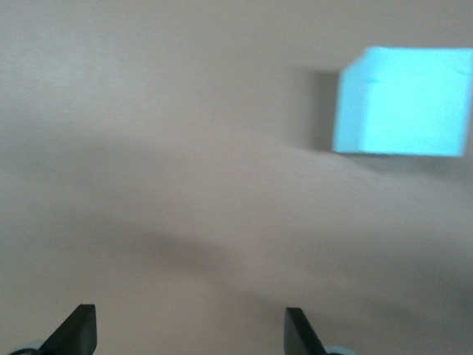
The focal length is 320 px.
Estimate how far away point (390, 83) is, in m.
0.198
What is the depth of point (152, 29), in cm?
25.6
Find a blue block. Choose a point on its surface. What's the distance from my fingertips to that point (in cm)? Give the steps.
Where the fingertips would meet: at (190, 323), depth ≈ 16.4 cm
Blue block: at (403, 98), depth ≈ 19.8 cm
Ahead = object depth − fingertip depth = 19.8 − 16.4 = 3.4 cm
Right of the fingertips ≈ 13.1 cm
Down from the fingertips ≈ -12.7 cm
Total distance = √(ahead² + right² + down²) = √(3.4² + 13.1² + (-12.7)²) = 18.6 cm
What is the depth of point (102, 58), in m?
0.262
